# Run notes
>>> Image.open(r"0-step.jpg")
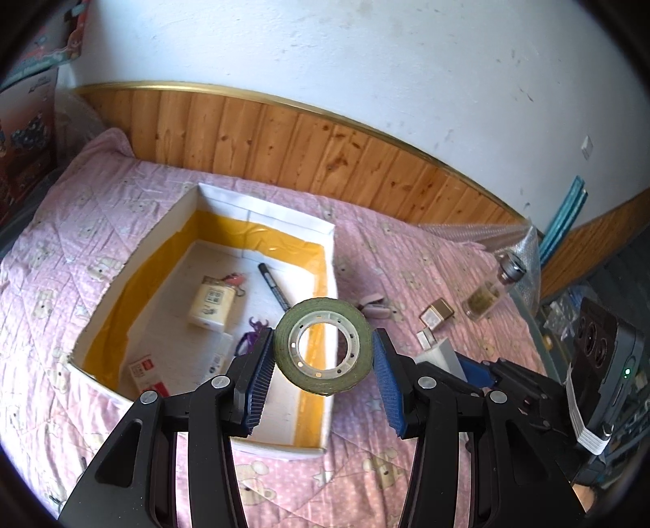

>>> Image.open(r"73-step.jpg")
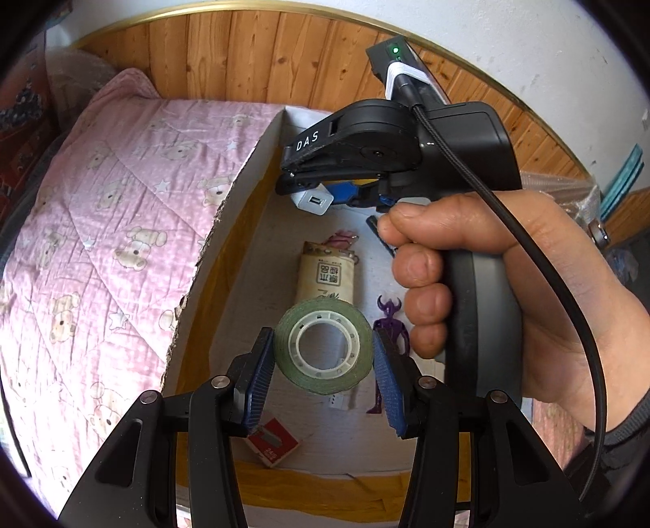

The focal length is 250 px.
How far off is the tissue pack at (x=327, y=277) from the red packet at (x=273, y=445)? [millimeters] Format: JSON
{"result_mm": 157}
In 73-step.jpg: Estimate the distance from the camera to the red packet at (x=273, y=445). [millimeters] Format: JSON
{"result_mm": 159}
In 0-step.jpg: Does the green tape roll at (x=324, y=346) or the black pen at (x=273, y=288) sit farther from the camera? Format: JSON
{"result": "black pen"}
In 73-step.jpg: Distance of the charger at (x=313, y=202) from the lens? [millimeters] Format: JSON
{"result_mm": 202}
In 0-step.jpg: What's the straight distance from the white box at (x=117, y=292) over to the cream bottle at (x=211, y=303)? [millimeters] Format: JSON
{"result_mm": 138}
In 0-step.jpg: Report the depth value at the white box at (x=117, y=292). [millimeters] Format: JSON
{"result_mm": 187}
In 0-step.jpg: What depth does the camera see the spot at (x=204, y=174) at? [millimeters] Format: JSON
{"result_mm": 567}
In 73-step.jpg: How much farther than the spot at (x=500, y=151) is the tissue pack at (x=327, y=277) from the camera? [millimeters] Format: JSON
{"result_mm": 169}
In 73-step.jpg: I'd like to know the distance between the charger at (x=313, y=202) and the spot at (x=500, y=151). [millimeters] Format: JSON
{"result_mm": 155}
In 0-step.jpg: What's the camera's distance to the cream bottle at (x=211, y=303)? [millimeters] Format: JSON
{"result_mm": 311}
